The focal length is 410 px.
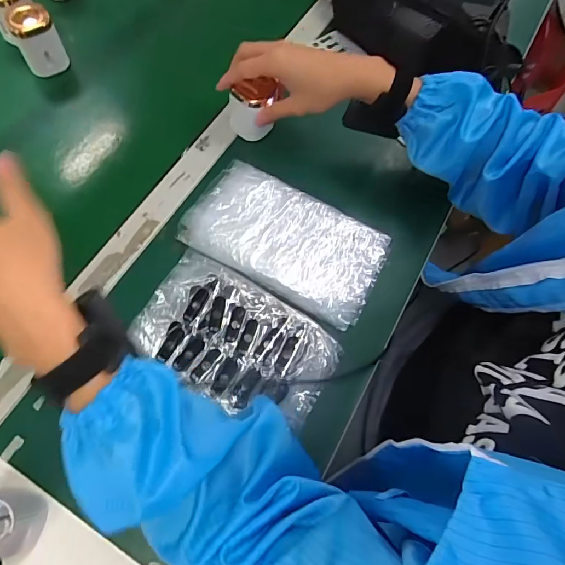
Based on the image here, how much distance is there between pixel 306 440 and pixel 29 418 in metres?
0.29

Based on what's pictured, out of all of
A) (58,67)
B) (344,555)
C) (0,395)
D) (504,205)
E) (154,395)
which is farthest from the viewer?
(58,67)

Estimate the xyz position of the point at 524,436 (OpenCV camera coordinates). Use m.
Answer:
(0.166, 0.105, 0.296)

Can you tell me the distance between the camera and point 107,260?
0.47m

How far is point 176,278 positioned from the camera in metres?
0.46

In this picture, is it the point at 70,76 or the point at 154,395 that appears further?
the point at 70,76

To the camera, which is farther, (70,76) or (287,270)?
(70,76)

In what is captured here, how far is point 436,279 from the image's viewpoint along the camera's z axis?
62.5 centimetres

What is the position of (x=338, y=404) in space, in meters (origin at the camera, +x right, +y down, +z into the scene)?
(0.063, 0.138, 0.475)

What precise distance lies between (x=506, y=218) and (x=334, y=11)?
432 millimetres

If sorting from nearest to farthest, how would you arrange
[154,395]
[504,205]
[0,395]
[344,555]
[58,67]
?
[344,555]
[154,395]
[0,395]
[504,205]
[58,67]

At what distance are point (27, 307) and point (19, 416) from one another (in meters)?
0.20

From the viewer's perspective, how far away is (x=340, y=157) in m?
0.58

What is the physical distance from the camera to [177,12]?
793mm

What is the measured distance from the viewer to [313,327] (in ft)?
1.47

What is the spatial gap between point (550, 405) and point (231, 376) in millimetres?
270

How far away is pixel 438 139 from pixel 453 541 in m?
0.39

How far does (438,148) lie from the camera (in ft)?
1.49

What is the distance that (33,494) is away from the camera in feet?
1.25

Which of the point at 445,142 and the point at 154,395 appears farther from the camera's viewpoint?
the point at 445,142

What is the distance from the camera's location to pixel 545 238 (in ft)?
1.15

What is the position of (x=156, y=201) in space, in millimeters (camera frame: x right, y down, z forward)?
(-159, -103, 503)

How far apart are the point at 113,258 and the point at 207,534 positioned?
31.0 centimetres
